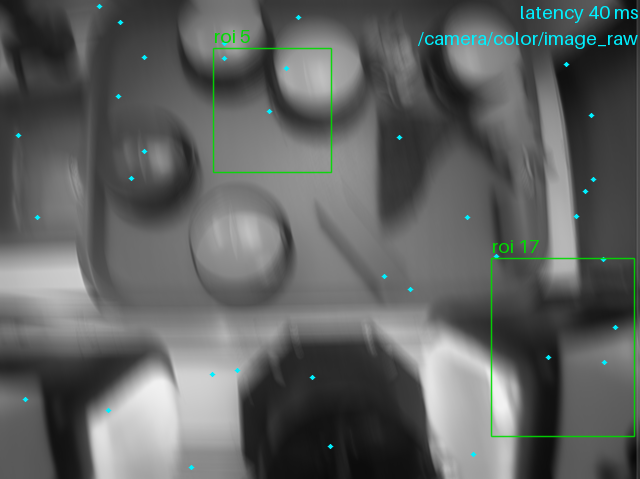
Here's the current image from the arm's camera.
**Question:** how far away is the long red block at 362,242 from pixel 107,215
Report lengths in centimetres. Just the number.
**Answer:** 22.3

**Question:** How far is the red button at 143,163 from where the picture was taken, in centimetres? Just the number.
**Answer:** 25.2

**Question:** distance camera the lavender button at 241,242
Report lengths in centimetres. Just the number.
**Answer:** 24.9

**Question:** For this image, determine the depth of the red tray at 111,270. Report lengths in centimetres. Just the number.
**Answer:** 28.3

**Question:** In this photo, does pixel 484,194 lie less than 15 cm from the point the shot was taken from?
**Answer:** no

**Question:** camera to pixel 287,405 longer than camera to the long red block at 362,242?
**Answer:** no

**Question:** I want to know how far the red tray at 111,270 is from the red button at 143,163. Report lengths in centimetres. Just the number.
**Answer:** 10.2

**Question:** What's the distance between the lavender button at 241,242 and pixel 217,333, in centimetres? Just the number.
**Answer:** 8.7

